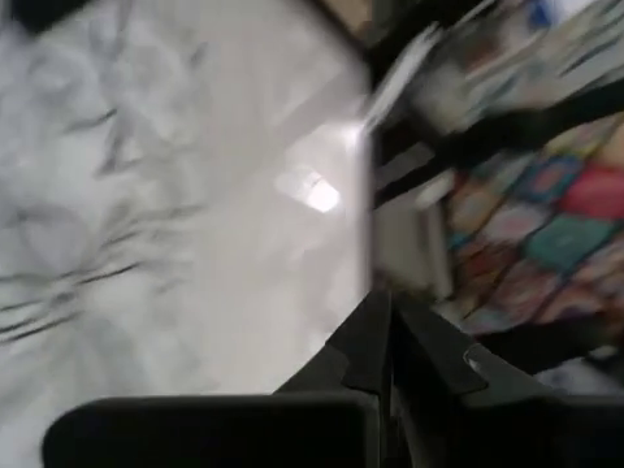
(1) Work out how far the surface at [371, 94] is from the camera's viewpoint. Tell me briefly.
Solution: In this image, the depth of the surface at [371, 94] is roughly 23.1 inches.
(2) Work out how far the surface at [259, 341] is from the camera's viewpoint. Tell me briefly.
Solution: In this image, the depth of the surface at [259, 341] is roughly 11.2 inches.
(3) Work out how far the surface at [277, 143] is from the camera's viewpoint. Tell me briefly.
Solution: In this image, the depth of the surface at [277, 143] is roughly 15.2 inches.
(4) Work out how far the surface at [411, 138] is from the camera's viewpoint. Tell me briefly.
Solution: In this image, the depth of the surface at [411, 138] is roughly 27.2 inches.
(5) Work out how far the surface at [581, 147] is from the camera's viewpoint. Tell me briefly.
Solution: In this image, the depth of the surface at [581, 147] is roughly 83.8 inches.
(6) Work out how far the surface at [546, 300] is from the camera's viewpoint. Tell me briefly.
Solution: In this image, the depth of the surface at [546, 300] is roughly 77.4 inches.
